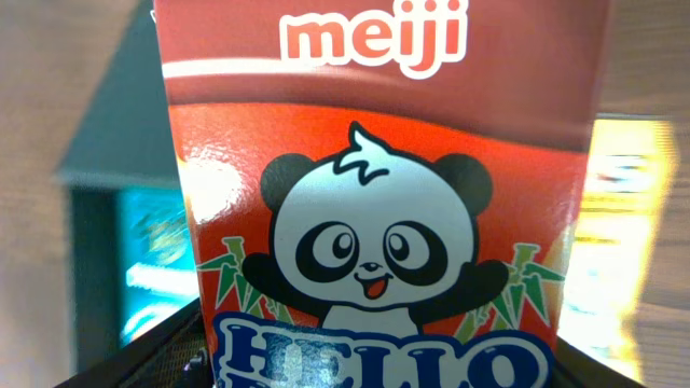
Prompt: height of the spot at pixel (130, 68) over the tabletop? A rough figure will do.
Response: 4 centimeters.

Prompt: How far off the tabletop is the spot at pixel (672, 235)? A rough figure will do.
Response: 0 centimeters.

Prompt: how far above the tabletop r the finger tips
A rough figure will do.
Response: 15 centimeters.

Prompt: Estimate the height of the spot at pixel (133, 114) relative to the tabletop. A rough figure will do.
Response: 6 centimeters.

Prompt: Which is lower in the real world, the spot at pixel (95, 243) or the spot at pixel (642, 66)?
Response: The spot at pixel (642, 66).

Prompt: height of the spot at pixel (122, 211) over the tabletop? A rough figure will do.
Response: 5 centimeters.

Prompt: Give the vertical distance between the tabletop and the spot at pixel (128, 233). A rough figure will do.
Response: 5 centimeters.

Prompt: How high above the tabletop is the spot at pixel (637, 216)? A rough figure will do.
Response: 2 centimeters.

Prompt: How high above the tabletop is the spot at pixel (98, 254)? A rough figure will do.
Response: 6 centimeters.

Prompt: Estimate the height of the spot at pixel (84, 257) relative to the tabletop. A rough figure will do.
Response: 7 centimeters.

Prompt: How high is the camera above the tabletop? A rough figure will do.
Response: 24 centimeters.

